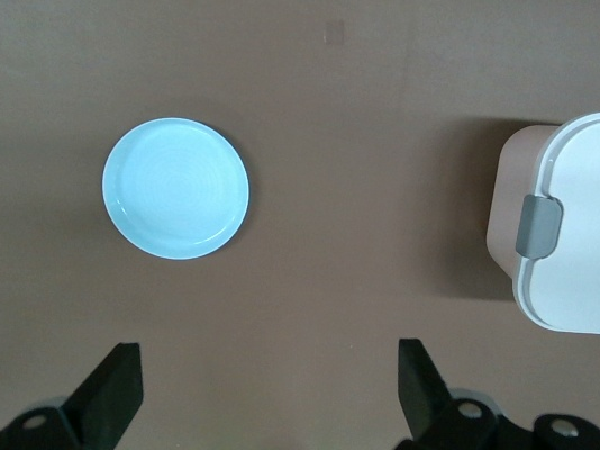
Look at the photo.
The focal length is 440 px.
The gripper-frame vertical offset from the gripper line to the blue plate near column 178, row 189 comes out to 2 cm up.
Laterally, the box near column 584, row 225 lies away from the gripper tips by 30 cm right.
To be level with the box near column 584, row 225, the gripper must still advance 28 cm.
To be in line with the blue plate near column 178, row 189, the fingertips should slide 15 cm left.
